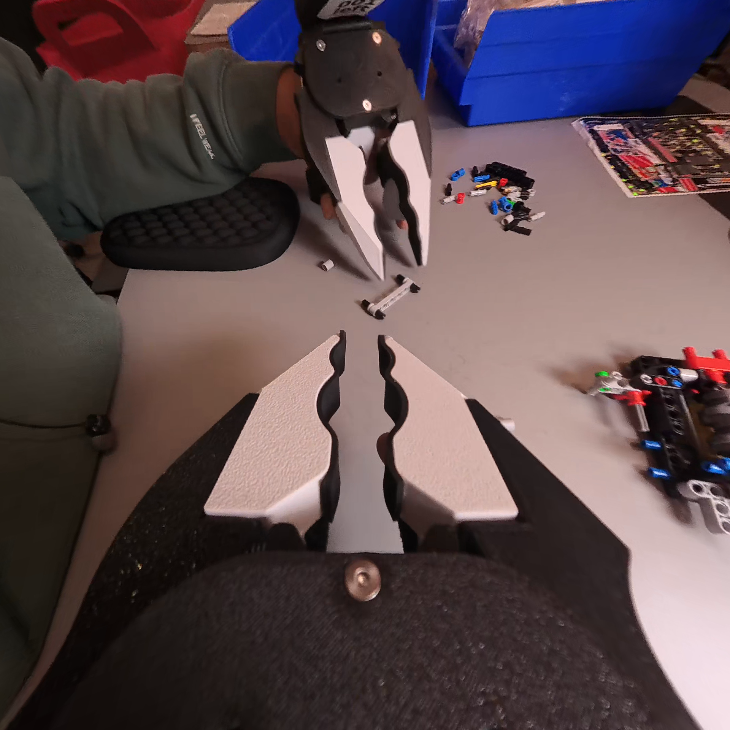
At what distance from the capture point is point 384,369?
12.5 cm

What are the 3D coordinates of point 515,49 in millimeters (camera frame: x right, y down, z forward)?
(162, -339, 329)

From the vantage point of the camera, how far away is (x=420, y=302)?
0.818 feet

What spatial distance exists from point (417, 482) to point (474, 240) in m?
0.274

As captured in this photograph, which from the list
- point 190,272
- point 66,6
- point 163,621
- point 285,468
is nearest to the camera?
point 163,621

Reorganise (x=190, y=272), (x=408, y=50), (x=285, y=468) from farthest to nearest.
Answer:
(x=408, y=50) > (x=190, y=272) > (x=285, y=468)

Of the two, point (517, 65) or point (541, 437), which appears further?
point (517, 65)

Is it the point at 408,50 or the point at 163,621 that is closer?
the point at 163,621

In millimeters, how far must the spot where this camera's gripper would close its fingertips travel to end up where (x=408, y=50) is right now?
602

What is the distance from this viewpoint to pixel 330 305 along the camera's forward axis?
9.93 inches

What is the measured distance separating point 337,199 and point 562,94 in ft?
1.208

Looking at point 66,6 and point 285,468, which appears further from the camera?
point 66,6

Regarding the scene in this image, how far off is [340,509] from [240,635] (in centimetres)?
13.7

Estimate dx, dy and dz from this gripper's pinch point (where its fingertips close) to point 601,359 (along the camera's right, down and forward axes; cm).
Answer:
(16.6, 1.0, 6.2)

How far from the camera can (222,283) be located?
0.888 ft

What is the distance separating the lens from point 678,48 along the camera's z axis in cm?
34.2

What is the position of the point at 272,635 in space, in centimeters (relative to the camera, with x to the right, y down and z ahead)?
(-1.3, 3.9, 4.4)

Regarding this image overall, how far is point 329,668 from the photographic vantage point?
4.1cm

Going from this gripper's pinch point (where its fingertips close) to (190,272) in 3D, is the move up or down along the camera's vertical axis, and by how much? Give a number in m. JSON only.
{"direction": "up", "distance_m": 0.070}

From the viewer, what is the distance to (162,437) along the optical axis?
7.85 inches

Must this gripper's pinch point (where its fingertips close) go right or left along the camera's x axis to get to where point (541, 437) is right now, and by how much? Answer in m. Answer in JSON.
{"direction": "right", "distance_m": 0.109}

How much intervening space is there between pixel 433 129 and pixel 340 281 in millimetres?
292

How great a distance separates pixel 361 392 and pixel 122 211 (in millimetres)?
299

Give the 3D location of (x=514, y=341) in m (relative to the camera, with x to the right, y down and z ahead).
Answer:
(0.110, -0.017, 0.226)

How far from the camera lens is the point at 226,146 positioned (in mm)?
269

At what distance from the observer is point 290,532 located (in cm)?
5.9

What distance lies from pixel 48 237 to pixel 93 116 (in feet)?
0.442
